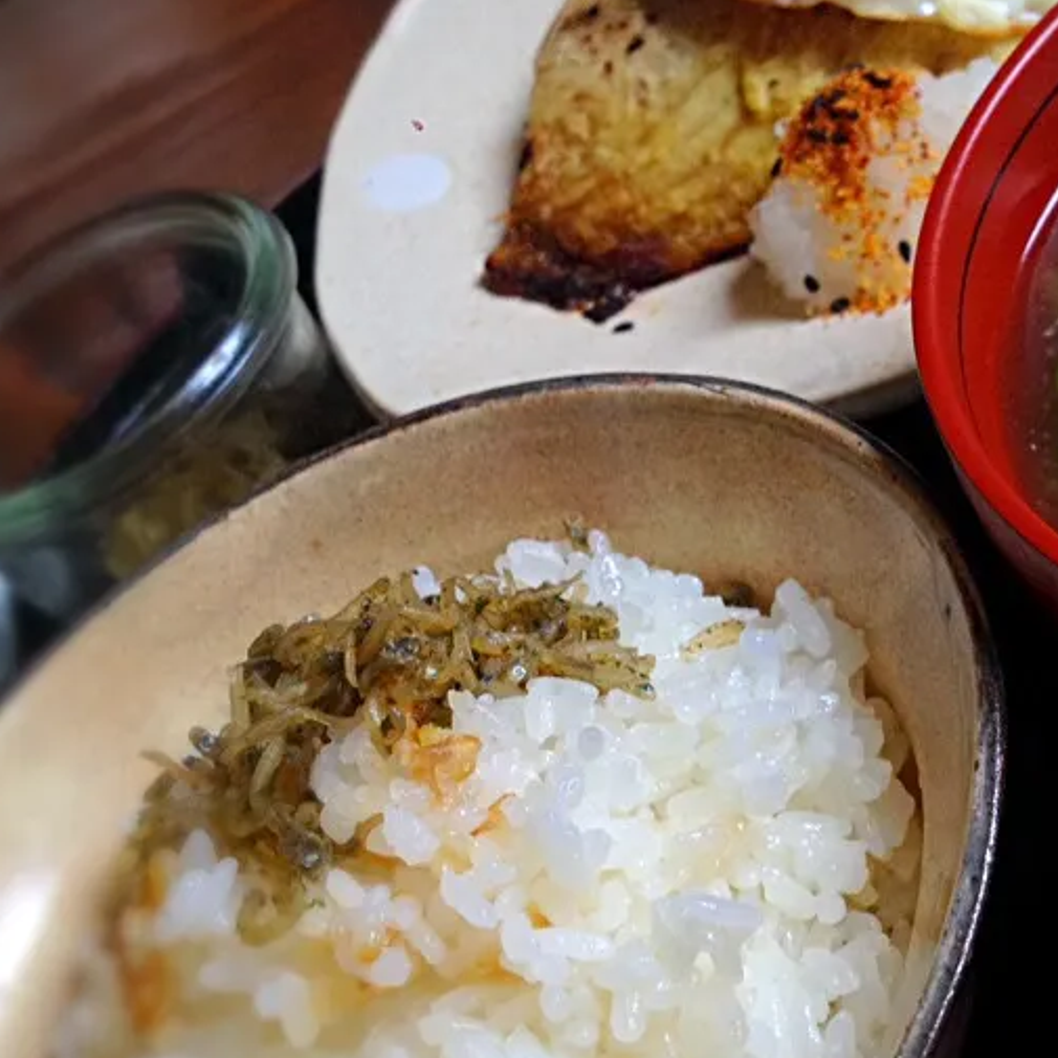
[request] Which one's nearer, pixel (828,696) or pixel (784,63)?
Options: pixel (784,63) | pixel (828,696)
[reply] pixel (828,696)
[request] As seen in the photo, which lies farther from the camera: pixel (610,53) or pixel (237,579)?
Options: pixel (237,579) | pixel (610,53)
[reply] pixel (610,53)
[request] Not the pixel distance, the real one: how far is pixel (828,696) from the grilled fish fillet at pixel (669,128)?
Options: 55 millimeters | 107 millimeters
[reply] 107 millimeters
